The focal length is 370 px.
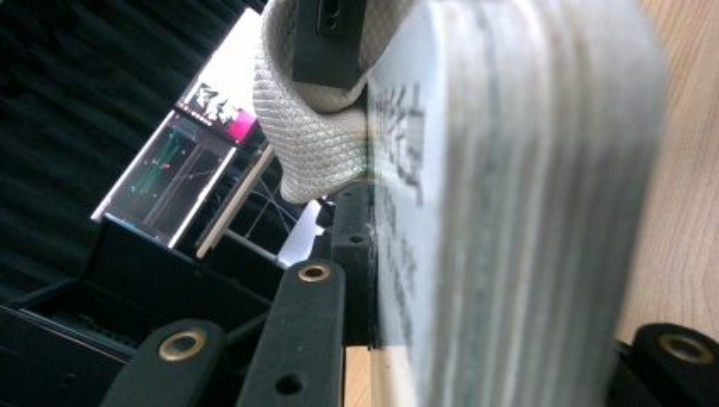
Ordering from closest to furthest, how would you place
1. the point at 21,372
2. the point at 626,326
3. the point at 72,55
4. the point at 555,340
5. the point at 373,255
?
the point at 555,340, the point at 373,255, the point at 626,326, the point at 21,372, the point at 72,55

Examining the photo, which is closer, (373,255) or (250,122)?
(373,255)

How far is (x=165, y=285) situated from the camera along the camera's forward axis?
64.53 inches

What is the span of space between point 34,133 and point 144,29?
0.732 meters

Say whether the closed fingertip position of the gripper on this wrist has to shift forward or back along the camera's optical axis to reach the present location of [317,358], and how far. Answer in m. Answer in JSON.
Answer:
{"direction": "back", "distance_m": 0.056}

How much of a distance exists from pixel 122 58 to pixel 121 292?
116.7 centimetres

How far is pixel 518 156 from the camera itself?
0.043m

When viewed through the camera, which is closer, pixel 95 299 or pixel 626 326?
pixel 626 326

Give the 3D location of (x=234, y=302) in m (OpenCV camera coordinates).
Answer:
(-0.570, 0.450, 1.683)

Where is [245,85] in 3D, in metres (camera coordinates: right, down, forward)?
(-0.602, -0.625, 1.934)

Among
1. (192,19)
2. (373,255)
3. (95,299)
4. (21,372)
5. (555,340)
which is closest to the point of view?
(555,340)

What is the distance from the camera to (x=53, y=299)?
4.758 ft

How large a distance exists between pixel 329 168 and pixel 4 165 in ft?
7.153

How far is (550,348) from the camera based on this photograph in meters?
0.051

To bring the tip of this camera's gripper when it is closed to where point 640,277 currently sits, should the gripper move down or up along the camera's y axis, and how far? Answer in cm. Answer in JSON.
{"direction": "down", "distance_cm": 3.0}

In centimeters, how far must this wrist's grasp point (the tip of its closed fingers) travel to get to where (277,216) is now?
200.0

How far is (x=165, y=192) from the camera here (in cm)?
171.9

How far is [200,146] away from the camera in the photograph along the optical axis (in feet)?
5.957

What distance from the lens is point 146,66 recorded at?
6.203 ft

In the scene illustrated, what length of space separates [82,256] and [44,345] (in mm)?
722

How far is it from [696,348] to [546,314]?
0.040 metres

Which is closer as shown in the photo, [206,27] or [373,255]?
[373,255]

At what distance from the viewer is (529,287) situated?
0.048 meters

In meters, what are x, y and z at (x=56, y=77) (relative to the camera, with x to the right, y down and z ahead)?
(-1.446, -0.609, 1.745)

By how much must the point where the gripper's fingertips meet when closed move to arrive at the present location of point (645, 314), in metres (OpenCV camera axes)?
(0.127, 0.045, 0.061)

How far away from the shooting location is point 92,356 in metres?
1.115

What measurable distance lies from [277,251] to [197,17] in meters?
1.357
